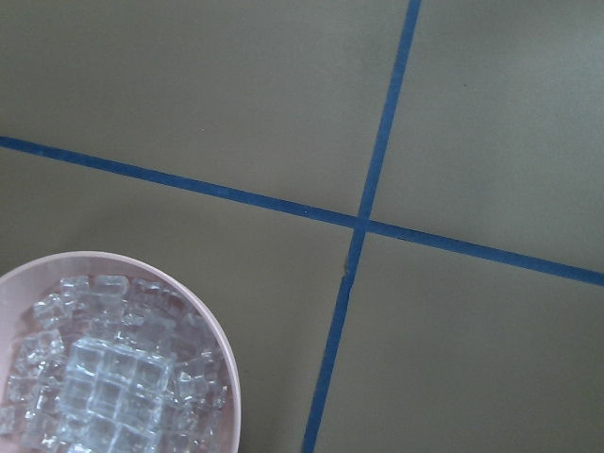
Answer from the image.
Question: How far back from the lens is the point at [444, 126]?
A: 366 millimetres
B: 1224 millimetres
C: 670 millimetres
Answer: A

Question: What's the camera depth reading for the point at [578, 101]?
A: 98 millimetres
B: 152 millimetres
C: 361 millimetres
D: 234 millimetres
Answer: C

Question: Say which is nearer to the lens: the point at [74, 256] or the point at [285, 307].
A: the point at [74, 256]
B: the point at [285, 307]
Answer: A

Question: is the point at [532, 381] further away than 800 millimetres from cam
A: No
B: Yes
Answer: A

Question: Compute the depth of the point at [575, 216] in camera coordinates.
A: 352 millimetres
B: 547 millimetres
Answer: A

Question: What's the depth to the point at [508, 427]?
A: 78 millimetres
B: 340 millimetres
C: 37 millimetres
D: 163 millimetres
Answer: B

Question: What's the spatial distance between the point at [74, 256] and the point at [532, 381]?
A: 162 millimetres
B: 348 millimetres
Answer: B

